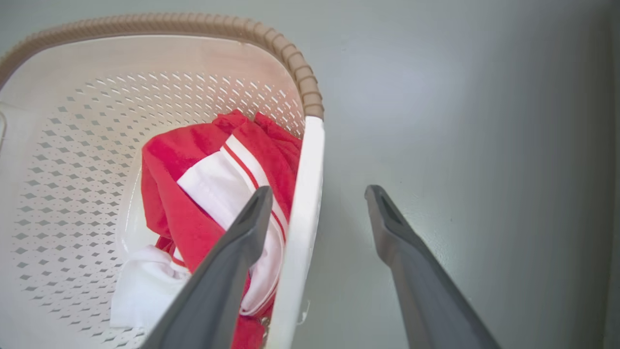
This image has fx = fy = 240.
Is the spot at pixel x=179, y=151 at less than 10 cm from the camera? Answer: no
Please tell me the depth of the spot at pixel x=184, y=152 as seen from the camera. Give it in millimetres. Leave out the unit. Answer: 186
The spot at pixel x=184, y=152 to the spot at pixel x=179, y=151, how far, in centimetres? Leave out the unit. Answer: 0.4
